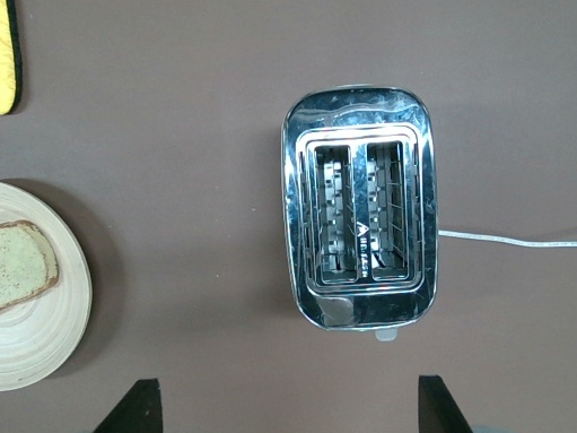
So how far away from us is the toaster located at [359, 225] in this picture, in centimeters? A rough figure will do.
43 cm.
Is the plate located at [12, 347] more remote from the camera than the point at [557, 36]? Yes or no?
Yes.
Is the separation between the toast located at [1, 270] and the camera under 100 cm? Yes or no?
Yes.
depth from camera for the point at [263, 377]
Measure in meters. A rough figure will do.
0.65 m.
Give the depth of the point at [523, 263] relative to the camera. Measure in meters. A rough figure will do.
0.60 m.
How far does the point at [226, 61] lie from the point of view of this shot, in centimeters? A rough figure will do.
61 cm.
